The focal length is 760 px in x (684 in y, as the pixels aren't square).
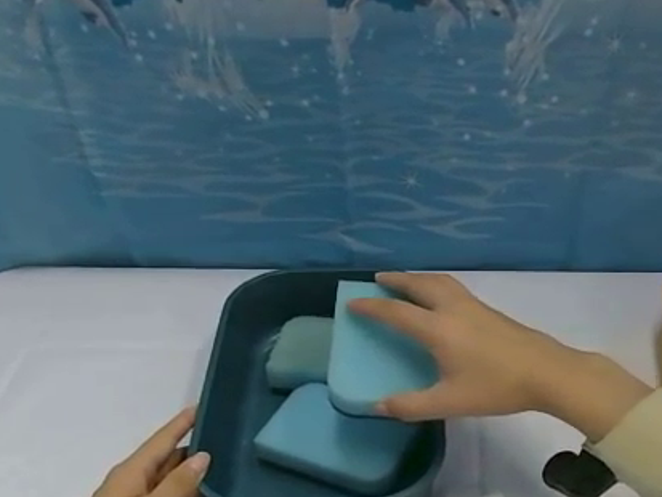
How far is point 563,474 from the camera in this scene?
0.409 metres

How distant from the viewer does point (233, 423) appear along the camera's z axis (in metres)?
0.570

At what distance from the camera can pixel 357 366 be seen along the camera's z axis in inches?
18.32

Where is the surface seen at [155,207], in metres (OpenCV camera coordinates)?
(-0.146, -0.035, 0.693)

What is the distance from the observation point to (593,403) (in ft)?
1.214

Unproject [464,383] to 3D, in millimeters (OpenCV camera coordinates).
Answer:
(73, 82, 410)

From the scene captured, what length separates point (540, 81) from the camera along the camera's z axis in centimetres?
56.7

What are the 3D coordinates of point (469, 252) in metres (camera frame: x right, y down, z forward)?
(0.127, 0.004, 0.696)

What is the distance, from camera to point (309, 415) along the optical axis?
535 mm

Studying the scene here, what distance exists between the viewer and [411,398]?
0.433 m

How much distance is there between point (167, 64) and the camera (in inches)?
23.27

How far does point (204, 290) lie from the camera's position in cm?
74.3
